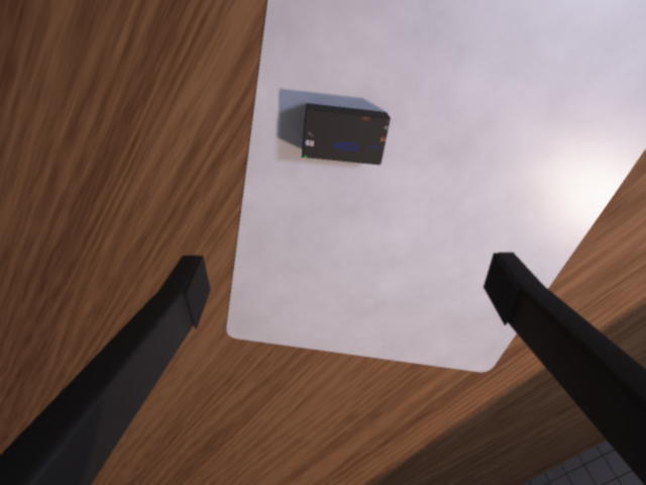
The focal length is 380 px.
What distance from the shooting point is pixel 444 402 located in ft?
1.68

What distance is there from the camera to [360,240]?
14.53 inches

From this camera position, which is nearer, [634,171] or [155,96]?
[155,96]

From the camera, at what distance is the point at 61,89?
289mm

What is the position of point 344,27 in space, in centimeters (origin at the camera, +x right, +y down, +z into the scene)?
(1.6, -15.4, 27.1)

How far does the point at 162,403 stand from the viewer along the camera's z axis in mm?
499

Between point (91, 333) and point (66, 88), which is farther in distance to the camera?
point (91, 333)

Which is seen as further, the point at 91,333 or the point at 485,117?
the point at 91,333

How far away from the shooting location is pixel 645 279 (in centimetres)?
40.5

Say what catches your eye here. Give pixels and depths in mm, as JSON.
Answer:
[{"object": "box", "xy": [344, 133], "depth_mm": 292}]

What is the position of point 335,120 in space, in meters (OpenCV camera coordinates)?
(0.010, -0.092, 0.286)

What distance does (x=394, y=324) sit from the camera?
43.1 centimetres

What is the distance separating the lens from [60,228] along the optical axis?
13.95 inches

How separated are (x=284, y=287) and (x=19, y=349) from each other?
32.2 centimetres

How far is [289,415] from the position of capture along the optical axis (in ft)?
1.71

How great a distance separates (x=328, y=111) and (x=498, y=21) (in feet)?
0.45

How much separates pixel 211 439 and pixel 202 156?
1.397 ft

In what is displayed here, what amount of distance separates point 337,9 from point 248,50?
70 mm
